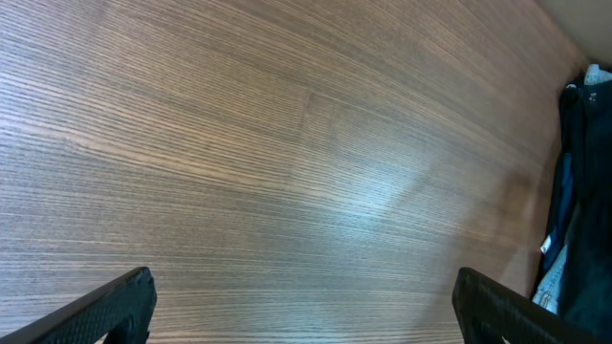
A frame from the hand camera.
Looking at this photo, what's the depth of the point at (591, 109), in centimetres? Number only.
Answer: 53
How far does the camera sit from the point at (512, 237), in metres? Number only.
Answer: 0.49
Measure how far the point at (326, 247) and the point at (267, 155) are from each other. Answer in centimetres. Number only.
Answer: 11
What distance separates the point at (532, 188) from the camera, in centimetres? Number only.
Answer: 52
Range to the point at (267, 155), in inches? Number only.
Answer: 11
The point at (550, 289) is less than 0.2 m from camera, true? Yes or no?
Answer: no
